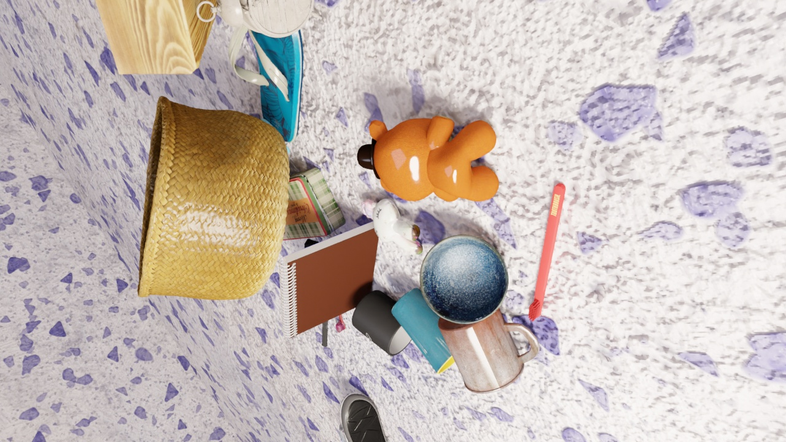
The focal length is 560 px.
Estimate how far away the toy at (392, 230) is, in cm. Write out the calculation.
Endpoints: (366, 199), (419, 254)
Real size ~ 11.4 cm
Size in pixels = sqrt((419 - 366)**2 + (254 - 199)**2) = 76 px
Distance = focal length * real size / size in pixels = 560 * 11.4 / 76 = 84.0 cm
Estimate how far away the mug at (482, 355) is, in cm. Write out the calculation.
Endpoints: (441, 318), (474, 392)
Real size ~ 11.2 cm
Size in pixels = sqrt((474 - 441)**2 + (392 - 318)**2) = 81 px
Distance = focal length * real size / size in pixels = 560 * 11.2 / 81 = 77.4 cm
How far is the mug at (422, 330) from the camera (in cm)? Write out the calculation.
Endpoints: (401, 296), (450, 366)
Real size ~ 13.3 cm
Size in pixels = sqrt((450 - 401)**2 + (366 - 296)**2) = 85 px
Distance = focal length * real size / size in pixels = 560 * 13.3 / 85 = 87.6 cm
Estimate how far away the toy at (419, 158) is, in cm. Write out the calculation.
Endpoints: (358, 150), (492, 149)
Real size ~ 16.0 cm
Size in pixels = sqrt((492 - 358)**2 + (150 - 149)**2) = 134 px
Distance = focal length * real size / size in pixels = 560 * 16.0 / 134 = 66.9 cm
